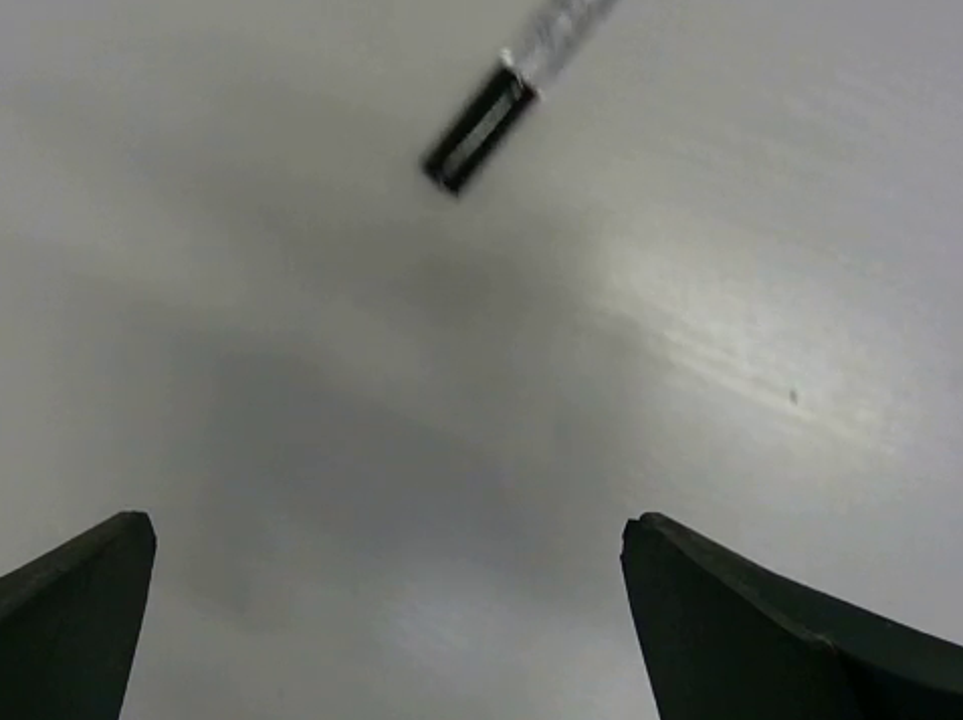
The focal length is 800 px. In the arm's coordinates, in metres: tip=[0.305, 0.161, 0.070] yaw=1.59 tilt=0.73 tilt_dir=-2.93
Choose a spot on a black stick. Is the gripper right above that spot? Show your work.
Black stick: pixel (477, 126)
Where the gripper would land: (439, 451)
Gap right in the picture: about 0.011 m
Gap up in the picture: about 0.091 m
Picture right, in the arm's axes = (cos(yaw), sin(yaw)) = (cos(1.59), sin(1.59)) = (-0.019, 1.000)
Picture up, in the arm's axes = (-sin(yaw), cos(yaw)) = (-1.000, -0.019)
Move = gap right * picture right + gap up * picture up = 0.011 * (-0.019, 1.000) + 0.091 * (-1.000, -0.019) = (-0.091, 0.009) m
New position = tip + move = (0.305, 0.161) + (-0.091, 0.009) = (0.214, 0.170) m
Length of the move = sqrt((-0.091)^2 + 0.009^2) = 0.091 m
Lined up (within 0.02 m)? 0.091 >= 0.02, so no
